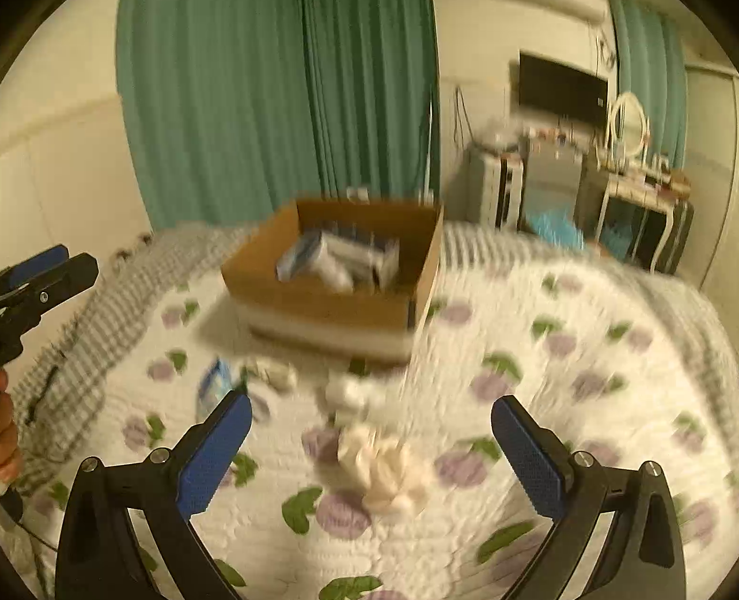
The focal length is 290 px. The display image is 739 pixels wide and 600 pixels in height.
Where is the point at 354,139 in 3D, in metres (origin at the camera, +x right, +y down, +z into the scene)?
(-0.115, -1.183, 1.920)

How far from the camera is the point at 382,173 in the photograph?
2.05m

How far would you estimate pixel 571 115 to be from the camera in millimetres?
1362

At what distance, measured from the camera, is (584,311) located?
0.32m

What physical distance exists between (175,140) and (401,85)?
157.3cm

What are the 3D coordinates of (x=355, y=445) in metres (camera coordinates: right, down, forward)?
(-0.011, 0.111, 0.205)

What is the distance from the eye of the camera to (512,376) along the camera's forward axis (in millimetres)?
281

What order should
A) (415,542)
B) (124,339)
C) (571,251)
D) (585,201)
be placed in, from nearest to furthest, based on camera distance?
1. (415,542)
2. (124,339)
3. (571,251)
4. (585,201)

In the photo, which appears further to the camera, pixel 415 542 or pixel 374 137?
pixel 374 137

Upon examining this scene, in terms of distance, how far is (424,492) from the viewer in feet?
0.59

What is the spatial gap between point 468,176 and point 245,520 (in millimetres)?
2090

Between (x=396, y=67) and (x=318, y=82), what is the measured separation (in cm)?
55.6

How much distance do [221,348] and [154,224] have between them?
2.185 ft

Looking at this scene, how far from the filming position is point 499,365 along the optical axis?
294 millimetres

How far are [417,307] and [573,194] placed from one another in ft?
6.04

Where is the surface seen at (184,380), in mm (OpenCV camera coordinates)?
(-234, 98, 305)

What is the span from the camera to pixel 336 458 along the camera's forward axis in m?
0.24

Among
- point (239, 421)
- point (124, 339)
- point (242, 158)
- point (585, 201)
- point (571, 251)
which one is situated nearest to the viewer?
point (239, 421)

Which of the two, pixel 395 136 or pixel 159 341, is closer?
pixel 159 341

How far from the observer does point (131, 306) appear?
1.258ft

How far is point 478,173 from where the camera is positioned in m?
1.60

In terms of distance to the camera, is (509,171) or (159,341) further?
(509,171)

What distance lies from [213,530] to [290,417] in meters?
0.15
